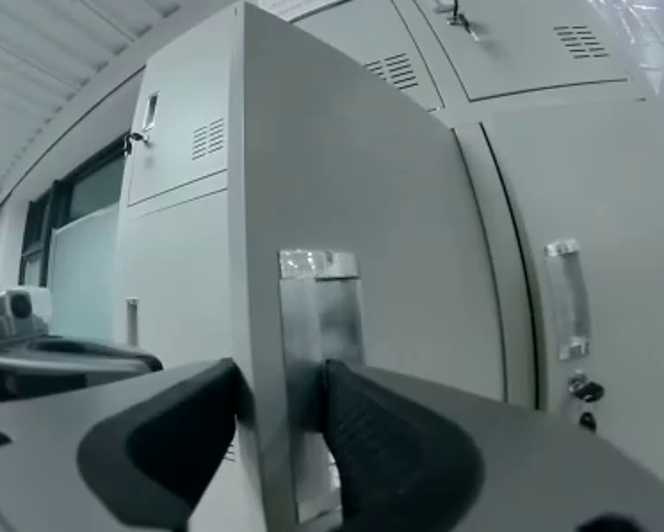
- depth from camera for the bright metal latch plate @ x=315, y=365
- 10.6 cm
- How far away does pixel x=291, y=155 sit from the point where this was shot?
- 10.7 cm
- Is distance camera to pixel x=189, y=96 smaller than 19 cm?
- No
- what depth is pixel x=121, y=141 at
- 169.6 cm
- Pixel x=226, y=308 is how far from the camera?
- 33.2 cm
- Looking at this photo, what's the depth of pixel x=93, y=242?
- 169.0 cm
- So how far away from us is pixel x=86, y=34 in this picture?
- 90.1 cm
